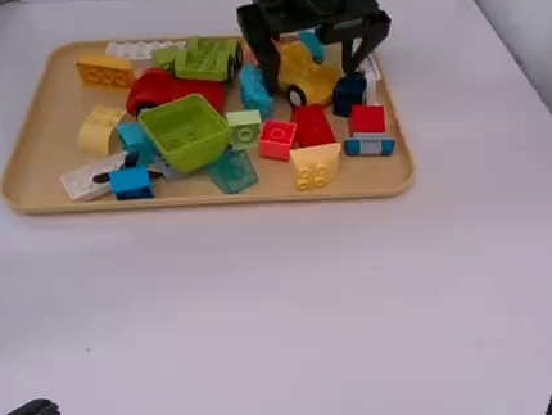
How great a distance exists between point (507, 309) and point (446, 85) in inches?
11.80

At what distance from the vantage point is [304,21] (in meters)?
0.448

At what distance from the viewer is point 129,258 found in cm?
42.2

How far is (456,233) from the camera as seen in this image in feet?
1.437

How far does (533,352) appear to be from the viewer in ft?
1.184

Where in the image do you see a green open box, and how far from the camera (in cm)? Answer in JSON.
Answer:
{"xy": [186, 134], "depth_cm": 48.6}

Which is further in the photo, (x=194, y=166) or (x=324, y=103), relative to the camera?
(x=324, y=103)

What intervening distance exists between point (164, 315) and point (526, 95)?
1.543 feet

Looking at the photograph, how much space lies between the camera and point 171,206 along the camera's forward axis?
459 mm

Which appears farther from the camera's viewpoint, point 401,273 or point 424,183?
point 424,183

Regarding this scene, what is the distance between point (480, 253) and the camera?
1.387ft

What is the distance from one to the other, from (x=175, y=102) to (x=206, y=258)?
0.156 m

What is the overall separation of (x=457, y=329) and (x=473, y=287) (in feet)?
0.146

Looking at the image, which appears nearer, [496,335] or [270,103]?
[496,335]

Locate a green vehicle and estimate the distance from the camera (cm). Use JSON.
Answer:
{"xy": [204, 59], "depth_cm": 55.3}

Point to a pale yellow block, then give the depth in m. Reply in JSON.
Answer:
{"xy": [316, 166], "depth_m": 0.454}

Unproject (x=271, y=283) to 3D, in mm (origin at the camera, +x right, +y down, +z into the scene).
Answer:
(-3, 61, 404)

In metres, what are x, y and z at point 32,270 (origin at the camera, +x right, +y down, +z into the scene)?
(-0.197, 0.052, 0.415)

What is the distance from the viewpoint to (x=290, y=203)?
462 millimetres

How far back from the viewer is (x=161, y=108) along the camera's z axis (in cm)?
47.6
